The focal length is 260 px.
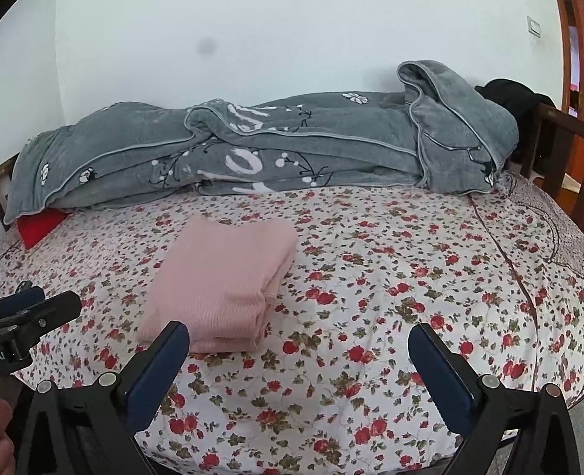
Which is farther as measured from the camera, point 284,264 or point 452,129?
point 452,129

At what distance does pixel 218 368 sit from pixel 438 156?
2.119 feet

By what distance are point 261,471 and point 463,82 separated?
91.5 centimetres

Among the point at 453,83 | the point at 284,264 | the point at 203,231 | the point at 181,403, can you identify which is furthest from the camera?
the point at 453,83

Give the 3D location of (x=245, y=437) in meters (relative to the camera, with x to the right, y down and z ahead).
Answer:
(-0.055, 0.226, 0.230)

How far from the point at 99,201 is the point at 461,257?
996 millimetres

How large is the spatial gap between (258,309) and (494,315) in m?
0.312

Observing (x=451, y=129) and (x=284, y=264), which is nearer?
(x=284, y=264)

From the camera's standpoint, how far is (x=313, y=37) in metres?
0.723

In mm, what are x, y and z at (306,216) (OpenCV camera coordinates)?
(31, -45, 558)

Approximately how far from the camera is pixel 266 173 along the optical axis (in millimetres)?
648

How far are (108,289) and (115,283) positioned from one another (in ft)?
0.068

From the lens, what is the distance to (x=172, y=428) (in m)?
0.232

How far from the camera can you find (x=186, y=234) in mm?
424

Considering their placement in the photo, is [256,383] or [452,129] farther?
[452,129]

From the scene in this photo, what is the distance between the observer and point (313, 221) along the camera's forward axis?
53.6 centimetres

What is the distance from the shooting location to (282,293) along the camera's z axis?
0.364 metres

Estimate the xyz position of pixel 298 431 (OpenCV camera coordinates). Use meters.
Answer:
(0.006, 0.211, 0.230)

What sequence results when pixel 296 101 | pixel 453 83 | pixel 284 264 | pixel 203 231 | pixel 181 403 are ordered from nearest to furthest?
pixel 181 403 → pixel 284 264 → pixel 203 231 → pixel 453 83 → pixel 296 101

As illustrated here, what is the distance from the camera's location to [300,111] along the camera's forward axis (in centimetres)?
71.9

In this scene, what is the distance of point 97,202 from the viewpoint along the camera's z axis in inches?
27.46

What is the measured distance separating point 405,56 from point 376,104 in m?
0.268

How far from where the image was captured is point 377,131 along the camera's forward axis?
59.7 cm
